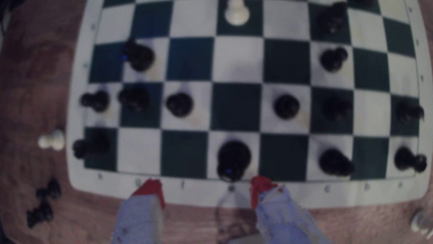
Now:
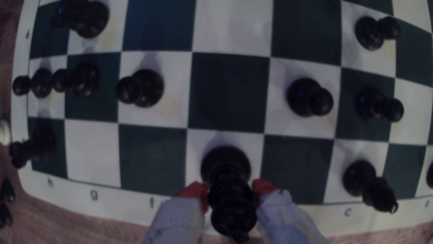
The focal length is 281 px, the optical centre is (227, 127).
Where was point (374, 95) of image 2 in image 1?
[334, 102]
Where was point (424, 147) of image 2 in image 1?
[387, 138]
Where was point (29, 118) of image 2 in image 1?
[86, 127]
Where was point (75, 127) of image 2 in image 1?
[127, 133]
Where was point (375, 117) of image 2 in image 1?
[338, 118]
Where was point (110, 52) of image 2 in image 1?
[156, 82]
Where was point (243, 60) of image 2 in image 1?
[244, 85]
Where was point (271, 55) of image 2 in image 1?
[263, 82]
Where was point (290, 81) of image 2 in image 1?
[276, 98]
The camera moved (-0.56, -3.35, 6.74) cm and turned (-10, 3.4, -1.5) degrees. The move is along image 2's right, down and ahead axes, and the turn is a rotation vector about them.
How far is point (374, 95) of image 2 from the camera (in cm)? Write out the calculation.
Same point in image 1: (334, 102)
Lens distortion: too large to triangulate
Depth by eye ≈ 11.9 cm
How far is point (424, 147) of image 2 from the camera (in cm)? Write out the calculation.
Same point in image 1: (387, 138)
Lens distortion: too large to triangulate
Depth by eye ≈ 13.3 cm
